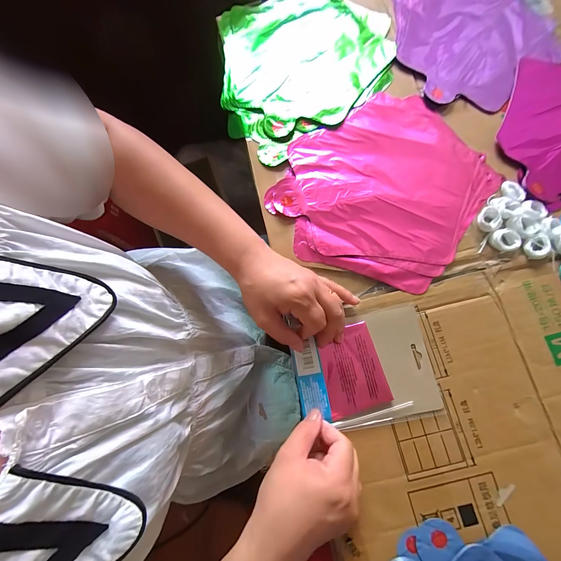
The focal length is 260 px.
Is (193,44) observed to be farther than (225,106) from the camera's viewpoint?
Yes

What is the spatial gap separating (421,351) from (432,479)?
129 millimetres

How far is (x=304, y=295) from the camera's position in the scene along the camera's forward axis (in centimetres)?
25.2

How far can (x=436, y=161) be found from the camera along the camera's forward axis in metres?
0.350

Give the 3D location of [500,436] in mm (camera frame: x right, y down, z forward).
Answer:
(234, 166, 282)

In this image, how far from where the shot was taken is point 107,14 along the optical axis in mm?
597

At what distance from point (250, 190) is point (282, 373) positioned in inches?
34.67

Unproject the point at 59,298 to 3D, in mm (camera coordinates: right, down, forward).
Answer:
(-143, 12, 171)

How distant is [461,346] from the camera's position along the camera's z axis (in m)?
0.300

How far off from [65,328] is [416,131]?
0.440m

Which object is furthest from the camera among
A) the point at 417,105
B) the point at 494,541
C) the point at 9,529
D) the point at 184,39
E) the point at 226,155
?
the point at 226,155

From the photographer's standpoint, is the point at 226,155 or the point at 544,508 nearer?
the point at 544,508

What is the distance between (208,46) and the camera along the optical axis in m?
0.706

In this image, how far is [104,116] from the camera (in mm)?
267

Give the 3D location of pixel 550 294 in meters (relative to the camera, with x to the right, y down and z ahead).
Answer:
(0.320, 0.016, 0.313)

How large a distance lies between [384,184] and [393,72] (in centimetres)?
18.6

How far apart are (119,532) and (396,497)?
0.836 ft

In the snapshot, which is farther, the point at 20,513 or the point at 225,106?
the point at 225,106

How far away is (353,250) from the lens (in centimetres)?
32.2

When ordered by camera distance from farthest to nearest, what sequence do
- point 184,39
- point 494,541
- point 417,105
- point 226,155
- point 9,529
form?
point 226,155
point 184,39
point 417,105
point 494,541
point 9,529

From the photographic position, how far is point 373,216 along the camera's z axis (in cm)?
32.9

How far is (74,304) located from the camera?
0.588 feet

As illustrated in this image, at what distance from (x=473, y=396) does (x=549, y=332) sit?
118 millimetres
